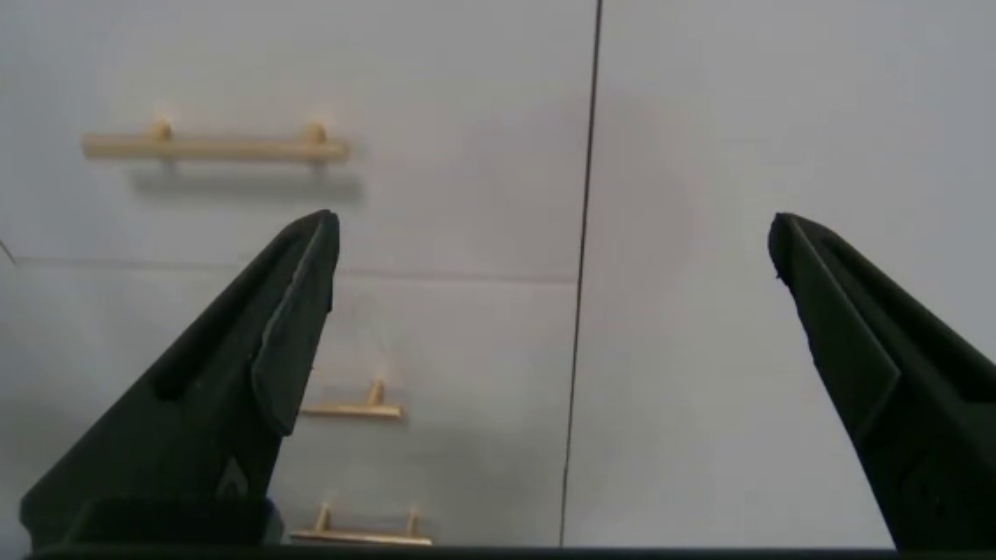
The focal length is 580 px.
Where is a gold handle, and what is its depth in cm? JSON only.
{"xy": [314, 148], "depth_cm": 30.5}
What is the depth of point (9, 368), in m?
0.49
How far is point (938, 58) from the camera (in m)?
0.27
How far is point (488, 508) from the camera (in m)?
0.59
